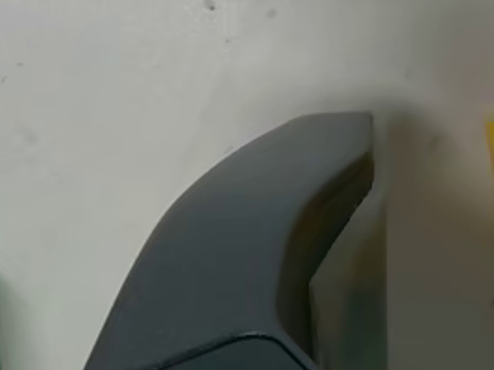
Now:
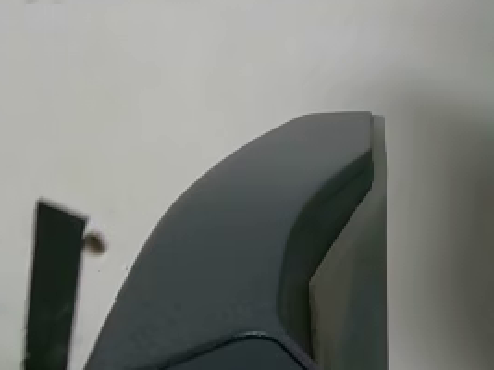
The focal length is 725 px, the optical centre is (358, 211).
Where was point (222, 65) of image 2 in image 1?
out of view
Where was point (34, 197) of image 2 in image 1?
out of view
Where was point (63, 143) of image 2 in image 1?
out of view
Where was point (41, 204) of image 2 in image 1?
out of view
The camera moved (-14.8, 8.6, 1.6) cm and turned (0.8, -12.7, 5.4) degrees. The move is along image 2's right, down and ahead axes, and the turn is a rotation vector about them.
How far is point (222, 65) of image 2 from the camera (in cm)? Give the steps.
Match in image 1: out of view, so can't triangulate
Depth ≈ 22.9 cm
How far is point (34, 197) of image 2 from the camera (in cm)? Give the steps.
Match in image 1: out of view, so can't triangulate
Depth ≈ 26.9 cm
